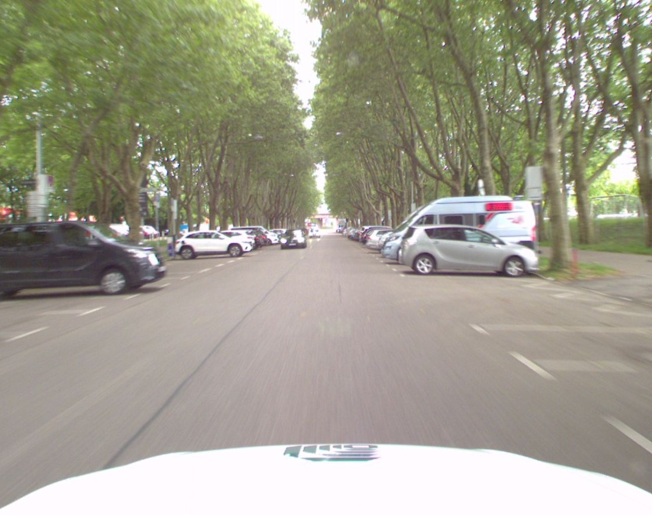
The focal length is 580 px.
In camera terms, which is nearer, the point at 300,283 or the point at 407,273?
the point at 300,283

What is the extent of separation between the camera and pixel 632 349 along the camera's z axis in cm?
748

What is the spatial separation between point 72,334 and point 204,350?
114 inches

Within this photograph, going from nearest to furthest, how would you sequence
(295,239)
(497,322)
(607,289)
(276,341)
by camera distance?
(276,341), (497,322), (607,289), (295,239)

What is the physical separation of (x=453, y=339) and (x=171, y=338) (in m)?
3.96

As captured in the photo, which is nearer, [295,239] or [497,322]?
[497,322]

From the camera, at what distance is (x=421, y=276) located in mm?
17333

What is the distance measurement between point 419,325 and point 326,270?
35.5 ft

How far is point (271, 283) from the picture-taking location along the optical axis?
52.0 ft

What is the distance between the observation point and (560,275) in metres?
17.7

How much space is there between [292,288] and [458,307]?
15.8 feet

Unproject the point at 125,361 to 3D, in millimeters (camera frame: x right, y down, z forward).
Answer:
(-2386, 1212, 6939)

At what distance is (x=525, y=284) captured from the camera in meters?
15.7

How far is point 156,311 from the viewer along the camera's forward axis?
37.1 ft

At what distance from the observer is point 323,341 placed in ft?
25.9

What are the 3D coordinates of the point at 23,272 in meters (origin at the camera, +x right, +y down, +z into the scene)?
(-7.29, 0.33, 13.91)

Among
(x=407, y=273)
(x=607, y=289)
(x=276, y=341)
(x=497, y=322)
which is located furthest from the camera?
(x=407, y=273)

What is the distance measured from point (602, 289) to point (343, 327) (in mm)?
8825

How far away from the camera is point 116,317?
10.6 m

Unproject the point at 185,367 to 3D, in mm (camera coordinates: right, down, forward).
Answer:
(-1559, 1200, 6470)

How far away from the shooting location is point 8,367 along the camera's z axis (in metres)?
6.87

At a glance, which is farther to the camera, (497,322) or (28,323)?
(28,323)

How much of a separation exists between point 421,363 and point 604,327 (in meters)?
4.08
